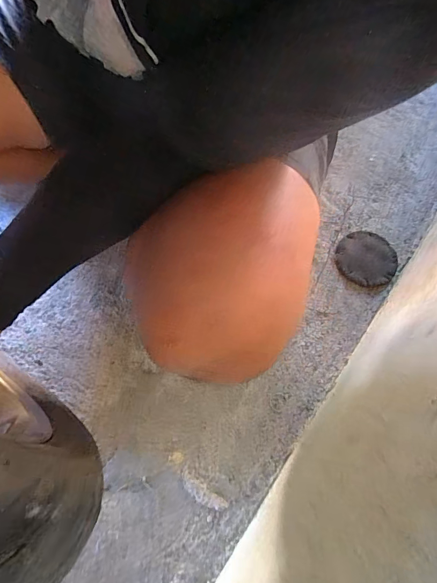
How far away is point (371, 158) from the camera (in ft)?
2.611

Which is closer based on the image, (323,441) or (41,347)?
(323,441)

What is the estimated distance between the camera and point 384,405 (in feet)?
1.160

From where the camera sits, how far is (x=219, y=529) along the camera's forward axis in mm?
525

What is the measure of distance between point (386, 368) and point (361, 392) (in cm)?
4.6

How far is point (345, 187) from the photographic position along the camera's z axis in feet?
2.516

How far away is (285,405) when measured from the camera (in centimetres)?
59.6

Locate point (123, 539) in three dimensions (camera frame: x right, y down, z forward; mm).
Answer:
(-139, 363, 515)

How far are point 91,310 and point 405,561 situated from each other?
22.50 inches

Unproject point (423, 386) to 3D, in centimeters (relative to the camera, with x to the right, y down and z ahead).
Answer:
(17.6, 8.2, 30.2)

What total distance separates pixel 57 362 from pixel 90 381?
6.9 centimetres

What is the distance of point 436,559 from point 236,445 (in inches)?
16.45

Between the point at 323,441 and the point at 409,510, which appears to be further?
the point at 323,441

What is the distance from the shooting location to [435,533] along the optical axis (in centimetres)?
18.7

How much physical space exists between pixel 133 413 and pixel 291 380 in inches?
10.73

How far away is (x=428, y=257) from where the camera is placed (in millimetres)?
563

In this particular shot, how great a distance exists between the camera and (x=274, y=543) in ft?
1.236

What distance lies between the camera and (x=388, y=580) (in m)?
0.195

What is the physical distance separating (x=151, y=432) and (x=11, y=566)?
0.391 meters

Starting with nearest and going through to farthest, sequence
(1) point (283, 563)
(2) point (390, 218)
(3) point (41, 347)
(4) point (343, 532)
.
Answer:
(4) point (343, 532) → (1) point (283, 563) → (3) point (41, 347) → (2) point (390, 218)

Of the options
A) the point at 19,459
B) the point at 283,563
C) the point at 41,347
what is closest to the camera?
the point at 19,459

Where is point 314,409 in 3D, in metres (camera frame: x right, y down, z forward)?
(0.161, 0.199, 0.592)

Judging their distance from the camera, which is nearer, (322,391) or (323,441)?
(323,441)
